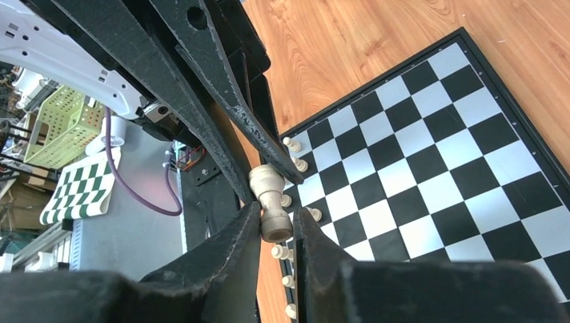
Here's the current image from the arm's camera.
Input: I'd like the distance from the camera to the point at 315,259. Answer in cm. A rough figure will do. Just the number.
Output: 8
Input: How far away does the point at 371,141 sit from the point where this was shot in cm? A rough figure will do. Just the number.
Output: 42
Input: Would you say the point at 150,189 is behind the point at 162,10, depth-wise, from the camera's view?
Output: Yes.
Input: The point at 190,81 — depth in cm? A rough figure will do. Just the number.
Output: 15
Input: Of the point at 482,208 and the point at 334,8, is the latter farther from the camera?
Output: Yes.
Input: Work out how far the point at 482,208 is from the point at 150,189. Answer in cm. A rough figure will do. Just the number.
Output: 59
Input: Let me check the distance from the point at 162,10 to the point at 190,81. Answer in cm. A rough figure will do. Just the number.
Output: 3
